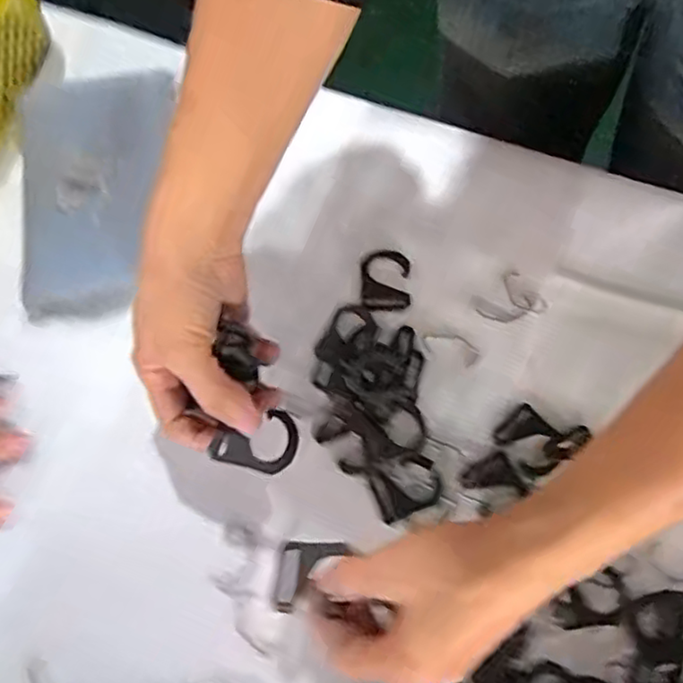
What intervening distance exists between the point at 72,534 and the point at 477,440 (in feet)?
0.847

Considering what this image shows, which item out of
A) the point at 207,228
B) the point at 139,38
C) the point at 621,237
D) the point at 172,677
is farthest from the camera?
the point at 139,38

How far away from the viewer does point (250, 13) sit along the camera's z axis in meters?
0.308

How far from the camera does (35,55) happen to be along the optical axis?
1.720ft

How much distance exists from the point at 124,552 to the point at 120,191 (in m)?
0.234

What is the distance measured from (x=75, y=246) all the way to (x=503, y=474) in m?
0.314

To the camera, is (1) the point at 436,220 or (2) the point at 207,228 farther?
(1) the point at 436,220

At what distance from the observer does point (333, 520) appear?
41.8cm

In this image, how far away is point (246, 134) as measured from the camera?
1.092 ft

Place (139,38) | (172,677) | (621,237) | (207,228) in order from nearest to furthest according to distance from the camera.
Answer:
(207,228) < (172,677) < (621,237) < (139,38)

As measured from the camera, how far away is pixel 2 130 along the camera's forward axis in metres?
0.514

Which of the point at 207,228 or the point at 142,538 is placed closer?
the point at 207,228

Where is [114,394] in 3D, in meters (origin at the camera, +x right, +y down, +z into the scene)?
(-0.149, 0.035, 0.457)

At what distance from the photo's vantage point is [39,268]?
46.2 centimetres

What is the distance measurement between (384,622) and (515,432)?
0.486 feet

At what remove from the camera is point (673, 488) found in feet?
0.789

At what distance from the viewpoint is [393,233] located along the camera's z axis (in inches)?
18.42

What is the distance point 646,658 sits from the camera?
1.226 ft

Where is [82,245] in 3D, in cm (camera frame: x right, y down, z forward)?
(-17.0, -6.4, 45.7)

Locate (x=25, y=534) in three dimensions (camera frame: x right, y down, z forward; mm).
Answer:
(-194, 119, 432)

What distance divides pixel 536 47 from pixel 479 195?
0.423ft

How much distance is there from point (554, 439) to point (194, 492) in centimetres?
22.9

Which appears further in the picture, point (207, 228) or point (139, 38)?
point (139, 38)
